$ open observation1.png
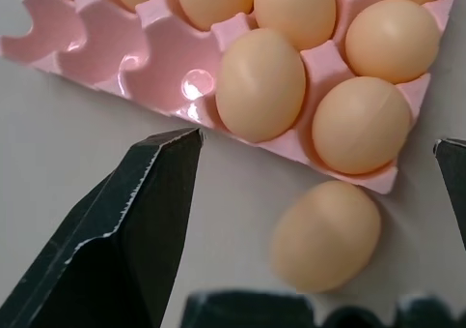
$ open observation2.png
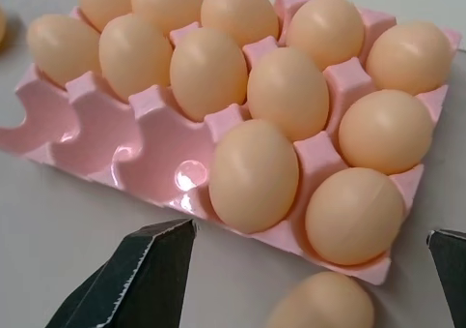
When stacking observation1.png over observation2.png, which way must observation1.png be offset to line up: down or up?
Down
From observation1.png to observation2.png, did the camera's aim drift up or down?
Up
